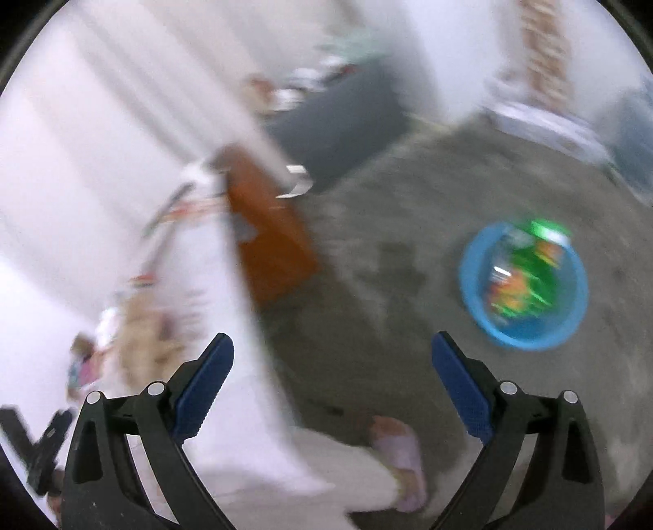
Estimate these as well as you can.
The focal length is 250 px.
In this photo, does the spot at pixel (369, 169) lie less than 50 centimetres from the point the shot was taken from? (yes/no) No.
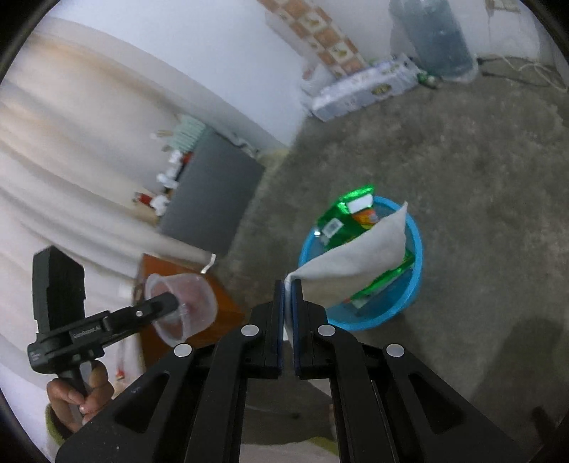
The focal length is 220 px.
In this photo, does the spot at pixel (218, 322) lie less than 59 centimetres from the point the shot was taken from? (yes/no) No.
